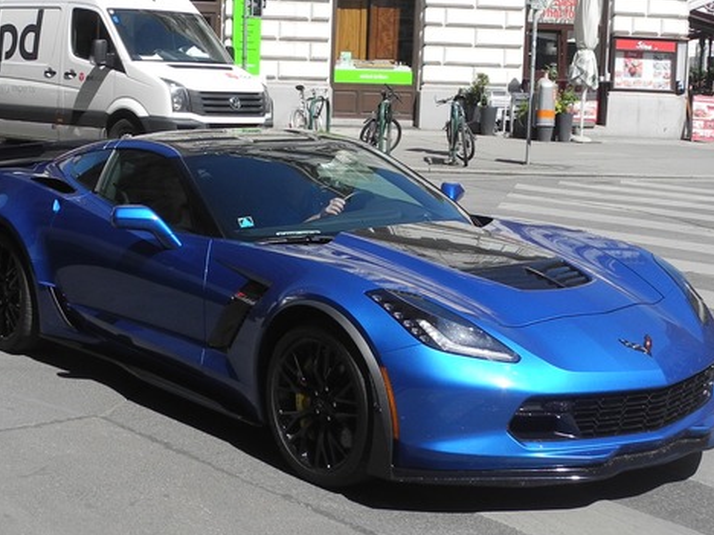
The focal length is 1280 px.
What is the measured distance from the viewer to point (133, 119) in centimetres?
1776

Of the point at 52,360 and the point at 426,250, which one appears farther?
the point at 52,360

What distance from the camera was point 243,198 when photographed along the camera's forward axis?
599cm

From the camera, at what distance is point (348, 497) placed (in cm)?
504

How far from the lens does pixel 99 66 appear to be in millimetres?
18045

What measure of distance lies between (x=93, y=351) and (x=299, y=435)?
1.77m

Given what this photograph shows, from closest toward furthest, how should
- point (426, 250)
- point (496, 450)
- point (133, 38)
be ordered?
point (496, 450), point (426, 250), point (133, 38)

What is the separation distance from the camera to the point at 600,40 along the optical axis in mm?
30950

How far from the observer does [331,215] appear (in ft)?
19.8

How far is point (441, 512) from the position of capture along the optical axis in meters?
4.92

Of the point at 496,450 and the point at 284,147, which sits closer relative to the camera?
the point at 496,450

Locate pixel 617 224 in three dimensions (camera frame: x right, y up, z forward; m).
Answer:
(2.85, 0.47, 14.04)

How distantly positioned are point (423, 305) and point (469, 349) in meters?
0.28

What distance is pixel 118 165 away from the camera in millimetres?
6692

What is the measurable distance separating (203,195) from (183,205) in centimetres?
13

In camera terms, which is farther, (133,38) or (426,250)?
(133,38)

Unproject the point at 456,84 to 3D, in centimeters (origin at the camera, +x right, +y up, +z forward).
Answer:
(232, 426, 2977)

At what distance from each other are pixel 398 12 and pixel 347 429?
85.5 feet

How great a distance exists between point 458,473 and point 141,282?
2.06 metres

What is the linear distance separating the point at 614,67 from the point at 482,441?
89.2 feet

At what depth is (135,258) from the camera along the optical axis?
614 centimetres

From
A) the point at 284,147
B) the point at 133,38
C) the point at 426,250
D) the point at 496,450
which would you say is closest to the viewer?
the point at 496,450

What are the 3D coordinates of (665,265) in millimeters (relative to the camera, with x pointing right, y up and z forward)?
(1486, 7, 6170)
